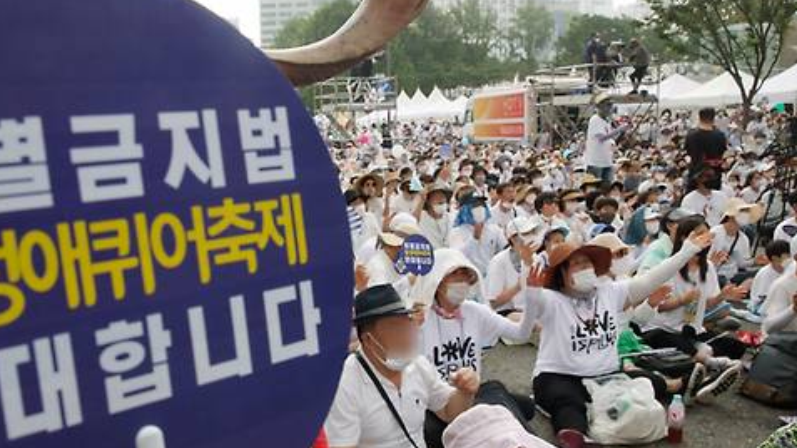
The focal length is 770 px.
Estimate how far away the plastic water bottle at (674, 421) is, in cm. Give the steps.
Opposite edges: (676, 394), (676, 443)
Actual size ≈ 34.3 cm
Apparent size = 443 - 394 = 49 px
Distance = focal length × actual size / apparent size = 770 × 34.3 / 49 = 539.0 cm
